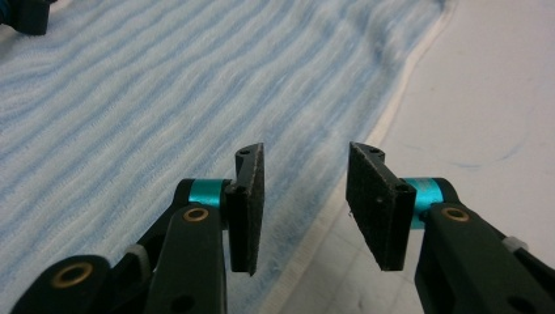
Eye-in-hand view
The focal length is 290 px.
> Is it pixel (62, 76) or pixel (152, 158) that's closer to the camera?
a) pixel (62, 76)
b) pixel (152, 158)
b
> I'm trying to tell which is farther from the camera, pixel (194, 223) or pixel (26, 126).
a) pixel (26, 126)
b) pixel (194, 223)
a
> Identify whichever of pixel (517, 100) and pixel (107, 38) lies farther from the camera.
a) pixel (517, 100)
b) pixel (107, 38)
b
